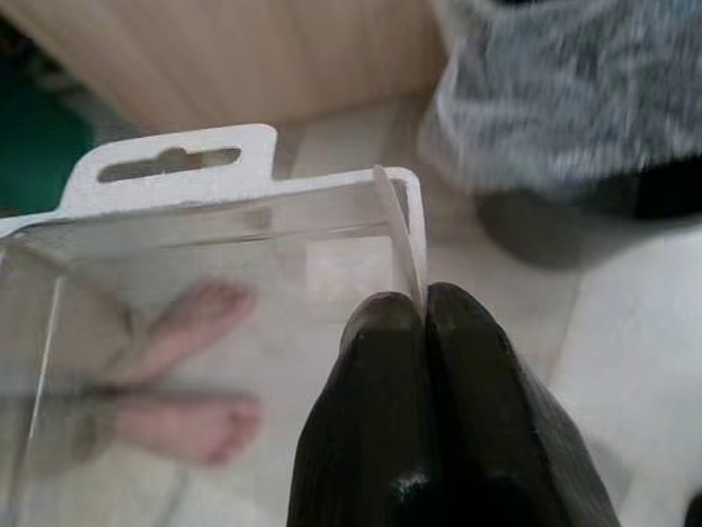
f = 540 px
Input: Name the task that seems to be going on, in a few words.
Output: Handling a clear package, possibly to throw away
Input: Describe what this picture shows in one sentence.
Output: Two black gripper fingers pinch the edge of a clear plastic package with a white hanging tab, with bare feet on a pale floor and a bin lined with a clear bag in view.
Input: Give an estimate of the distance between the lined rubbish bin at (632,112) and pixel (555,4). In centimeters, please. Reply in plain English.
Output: Taking depth into account, the lined rubbish bin at (632,112) and pixel (555,4) are 12.7 cm apart.
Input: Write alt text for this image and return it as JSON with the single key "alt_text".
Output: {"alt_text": "Black gripper fingers holding the rim of a clear plastic package above a tiled floor, near a bin with a plastic liner"}
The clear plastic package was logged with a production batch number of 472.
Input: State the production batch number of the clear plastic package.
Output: The package's production batch number is 472.
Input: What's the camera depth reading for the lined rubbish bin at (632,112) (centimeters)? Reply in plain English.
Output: From where the picture was taken, the lined rubbish bin at (632,112) is about 44.3 cm away.
